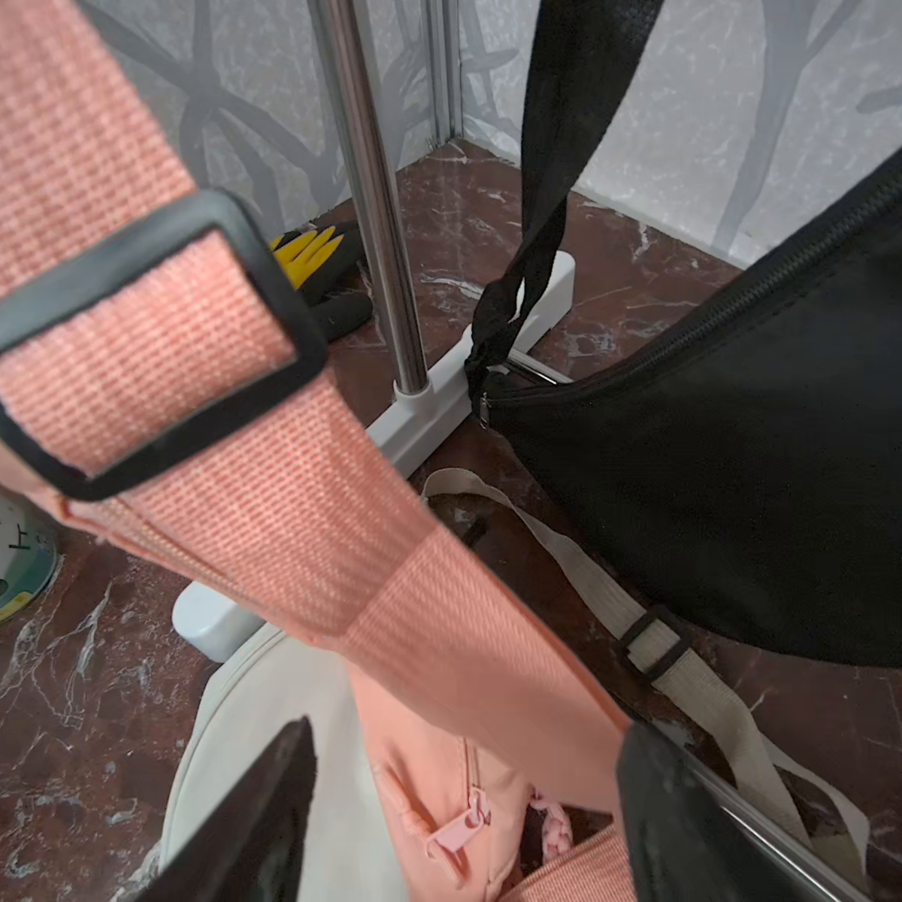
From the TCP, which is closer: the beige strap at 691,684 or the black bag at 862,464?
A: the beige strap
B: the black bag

B: the black bag

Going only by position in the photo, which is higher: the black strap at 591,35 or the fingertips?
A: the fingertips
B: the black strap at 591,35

B: the black strap at 591,35

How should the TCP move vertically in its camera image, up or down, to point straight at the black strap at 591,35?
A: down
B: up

B: up

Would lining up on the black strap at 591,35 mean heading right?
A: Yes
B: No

A: Yes

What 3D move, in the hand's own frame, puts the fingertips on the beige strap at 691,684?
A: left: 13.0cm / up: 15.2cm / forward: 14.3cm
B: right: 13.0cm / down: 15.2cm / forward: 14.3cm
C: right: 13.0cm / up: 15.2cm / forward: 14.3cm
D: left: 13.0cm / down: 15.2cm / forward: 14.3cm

B: right: 13.0cm / down: 15.2cm / forward: 14.3cm

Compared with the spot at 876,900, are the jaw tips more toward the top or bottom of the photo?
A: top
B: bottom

A: top

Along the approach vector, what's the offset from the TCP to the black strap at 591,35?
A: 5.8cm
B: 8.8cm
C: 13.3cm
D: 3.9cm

C: 13.3cm

